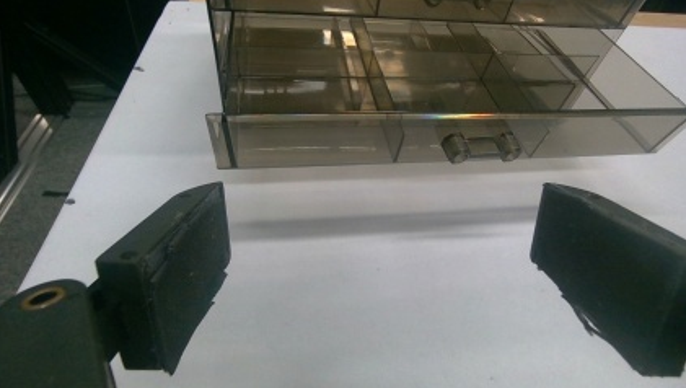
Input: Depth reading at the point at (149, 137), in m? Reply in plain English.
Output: The camera is 0.211 meters from the point at (149, 137).
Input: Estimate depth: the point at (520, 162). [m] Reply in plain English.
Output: Roughly 0.229 meters from the viewpoint.
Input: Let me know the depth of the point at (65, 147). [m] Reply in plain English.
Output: It's roughly 1.095 meters from the lens.
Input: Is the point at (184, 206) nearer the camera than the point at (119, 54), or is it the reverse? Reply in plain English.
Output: The point at (184, 206) is the nearer one.
